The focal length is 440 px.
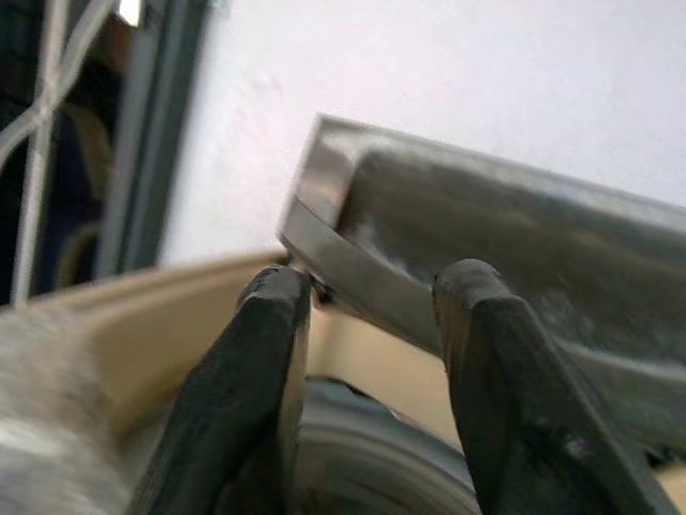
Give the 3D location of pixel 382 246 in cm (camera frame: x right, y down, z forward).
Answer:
(3.4, -0.6, 38.9)

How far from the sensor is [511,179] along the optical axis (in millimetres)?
355

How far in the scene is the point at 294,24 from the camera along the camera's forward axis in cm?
59.5

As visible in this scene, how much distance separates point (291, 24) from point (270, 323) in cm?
62.2

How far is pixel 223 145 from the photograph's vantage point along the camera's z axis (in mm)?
674

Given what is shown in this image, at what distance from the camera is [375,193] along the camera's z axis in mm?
396

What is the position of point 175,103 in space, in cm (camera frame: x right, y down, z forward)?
(-26.4, -23.4, 69.0)

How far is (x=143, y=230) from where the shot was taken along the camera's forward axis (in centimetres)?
73.9

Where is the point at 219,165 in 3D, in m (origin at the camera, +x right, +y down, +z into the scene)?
(-0.193, -0.135, 0.683)

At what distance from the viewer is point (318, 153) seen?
423 mm

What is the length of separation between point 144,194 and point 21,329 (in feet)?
1.73

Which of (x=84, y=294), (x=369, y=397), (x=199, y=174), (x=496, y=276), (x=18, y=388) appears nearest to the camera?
(x=496, y=276)

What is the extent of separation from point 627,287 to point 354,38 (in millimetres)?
427

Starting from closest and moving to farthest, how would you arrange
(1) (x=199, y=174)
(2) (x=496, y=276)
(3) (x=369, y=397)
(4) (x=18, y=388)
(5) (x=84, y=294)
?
(2) (x=496, y=276)
(4) (x=18, y=388)
(5) (x=84, y=294)
(3) (x=369, y=397)
(1) (x=199, y=174)

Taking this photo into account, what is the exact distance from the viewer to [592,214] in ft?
1.09

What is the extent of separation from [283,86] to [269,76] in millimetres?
28

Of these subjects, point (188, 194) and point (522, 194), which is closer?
point (522, 194)

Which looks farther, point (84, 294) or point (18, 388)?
point (84, 294)

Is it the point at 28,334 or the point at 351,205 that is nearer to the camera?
the point at 28,334

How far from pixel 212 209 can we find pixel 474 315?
2.198ft

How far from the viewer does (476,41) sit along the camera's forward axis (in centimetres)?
48.5

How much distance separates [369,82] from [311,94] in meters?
0.09

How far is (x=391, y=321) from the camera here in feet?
1.22
